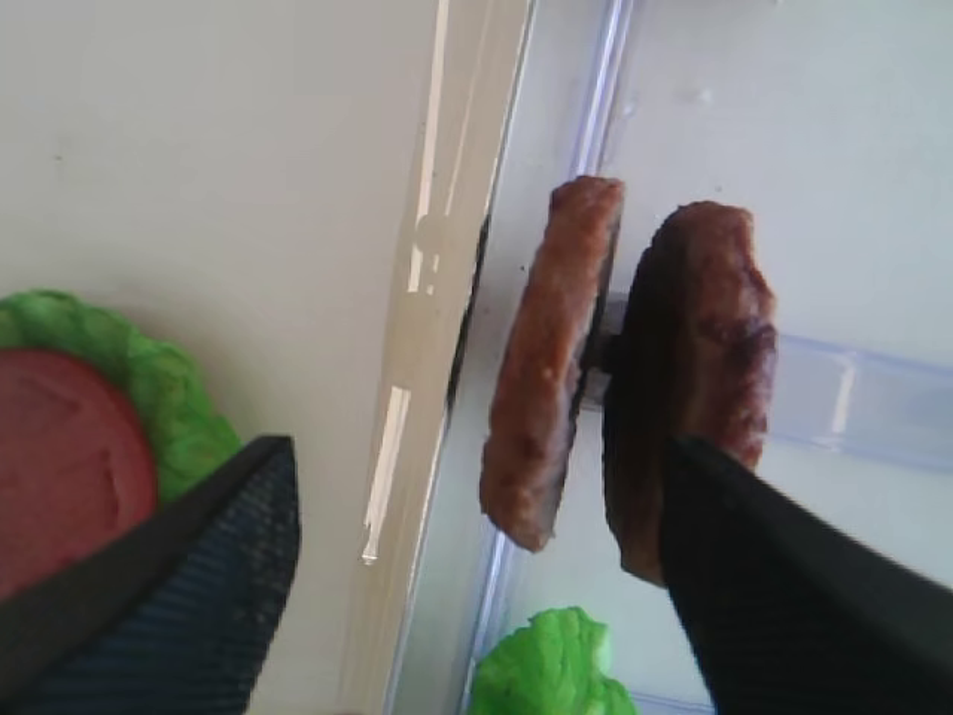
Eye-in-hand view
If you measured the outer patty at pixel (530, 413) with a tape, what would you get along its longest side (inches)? Somewhere around 3.0in.
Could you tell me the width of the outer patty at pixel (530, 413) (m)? About 0.014m across.
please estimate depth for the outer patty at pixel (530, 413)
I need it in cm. 13.7cm or so.
